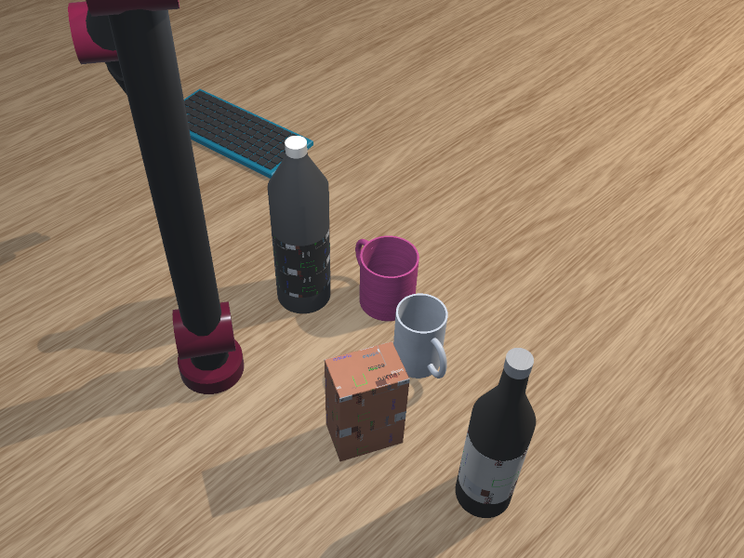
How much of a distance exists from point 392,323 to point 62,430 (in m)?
0.515

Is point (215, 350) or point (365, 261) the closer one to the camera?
point (215, 350)

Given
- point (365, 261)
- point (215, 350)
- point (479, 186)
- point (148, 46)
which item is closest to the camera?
point (148, 46)

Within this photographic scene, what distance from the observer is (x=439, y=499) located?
106.0 cm

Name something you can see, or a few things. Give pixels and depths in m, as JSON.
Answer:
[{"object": "bottle", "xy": [300, 230], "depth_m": 1.135}]

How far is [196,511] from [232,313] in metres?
0.339

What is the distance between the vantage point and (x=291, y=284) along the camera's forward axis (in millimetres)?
1224

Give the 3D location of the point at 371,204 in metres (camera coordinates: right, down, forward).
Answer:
(-0.001, -0.138, 1.455)

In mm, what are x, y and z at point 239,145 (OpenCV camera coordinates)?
(-258, -260, 1536)

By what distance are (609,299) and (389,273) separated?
0.369 metres

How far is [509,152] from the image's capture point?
157.0cm

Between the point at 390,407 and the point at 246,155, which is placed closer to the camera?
the point at 390,407

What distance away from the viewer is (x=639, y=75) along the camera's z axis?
1.768 m

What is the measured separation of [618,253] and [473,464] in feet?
1.929

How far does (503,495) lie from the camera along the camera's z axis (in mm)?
1003

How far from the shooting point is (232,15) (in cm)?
189.7

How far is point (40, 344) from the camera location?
3.992 ft

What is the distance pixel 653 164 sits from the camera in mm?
1557
